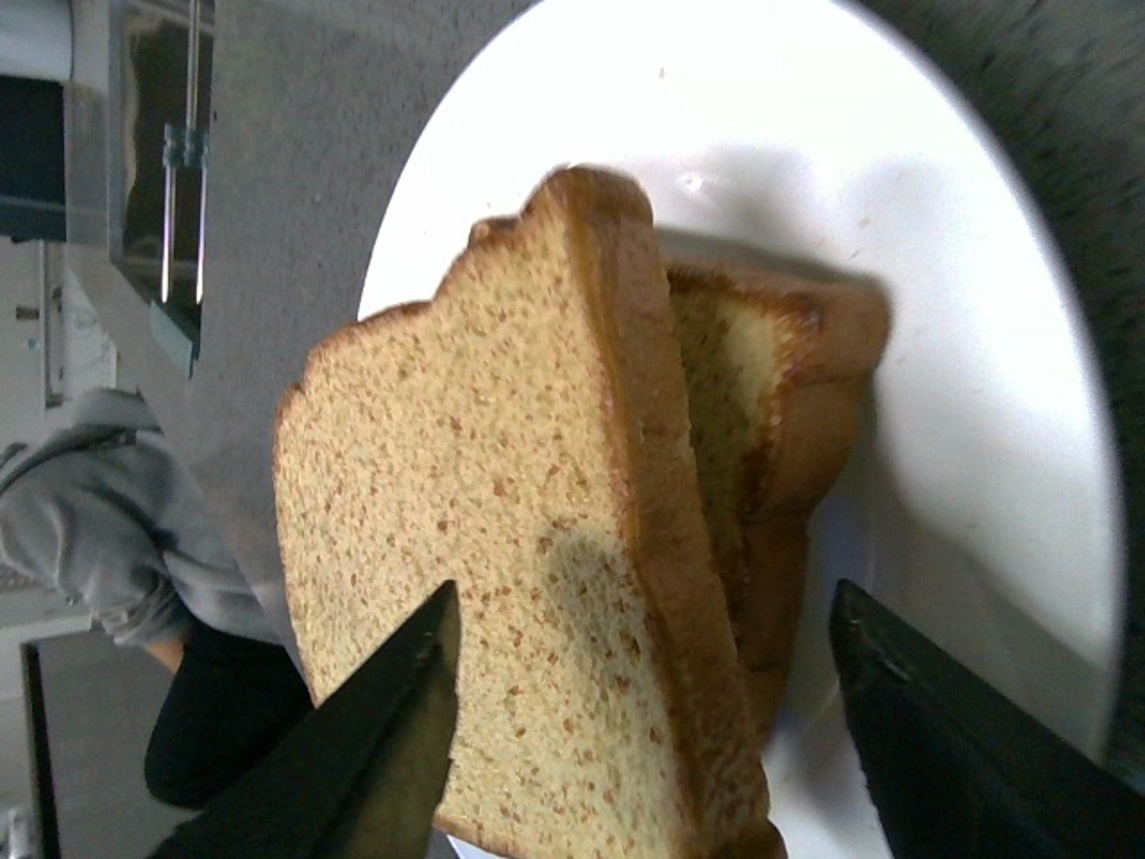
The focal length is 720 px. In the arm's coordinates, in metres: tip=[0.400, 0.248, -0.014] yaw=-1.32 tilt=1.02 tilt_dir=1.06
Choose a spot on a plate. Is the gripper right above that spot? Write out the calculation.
Plate: at (784, 129)
Where the gripper would land: (629, 597)
Offset right in the image ≈ 0.010 m
Offset up in the image ≈ 0.076 m
Image right, in the arm's axes = (cos(yaw), sin(yaw)) = (cos(-1.32), sin(-1.32)) = (0.248, -0.969)
Image up, in the arm's axes = (-sin(yaw), cos(yaw)) = (0.969, 0.248)
Move = offset right * image right + offset up * image up = 0.010 * (0.248, -0.969) + 0.076 * (0.969, 0.248) = (0.076, 0.009) m
New position = tip + move = (0.400, 0.248) + (0.076, 0.009) = (0.476, 0.257) m
Distance to move = sqrt(0.076^2 + 0.009^2) = 0.077 m
Lined up (within 0.02 m)? 0.077 >= 0.02, so no
